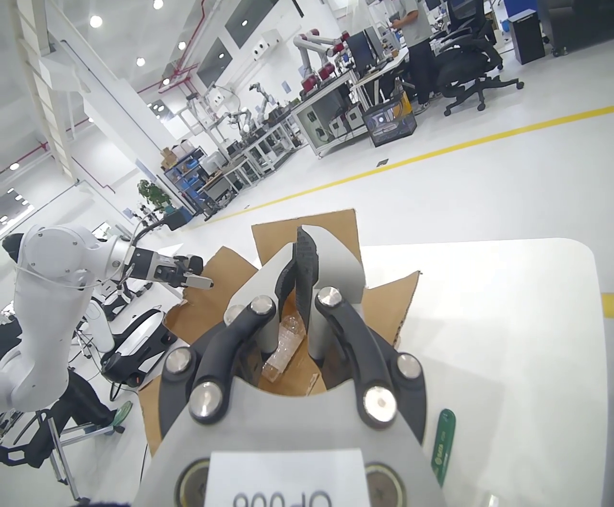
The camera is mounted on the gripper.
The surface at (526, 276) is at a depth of 0.4 m.
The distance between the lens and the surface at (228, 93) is 5.9 m.
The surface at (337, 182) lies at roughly 2.7 m from the camera.
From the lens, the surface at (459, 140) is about 1.9 m away.
